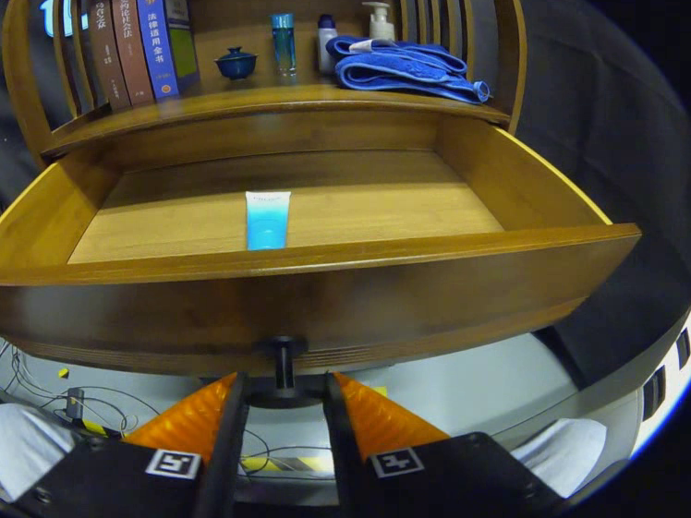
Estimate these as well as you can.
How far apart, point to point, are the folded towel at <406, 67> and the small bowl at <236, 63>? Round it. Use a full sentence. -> A straight line from the folded towel at <406, 67> to the small bowl at <236, 63> would be 27 centimeters long.
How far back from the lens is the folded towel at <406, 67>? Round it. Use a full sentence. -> The camera's distance to the folded towel at <406, 67> comes out to 26 centimeters.
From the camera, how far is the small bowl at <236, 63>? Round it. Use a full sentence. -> The scene depth at the small bowl at <236, 63> is 35 centimeters.
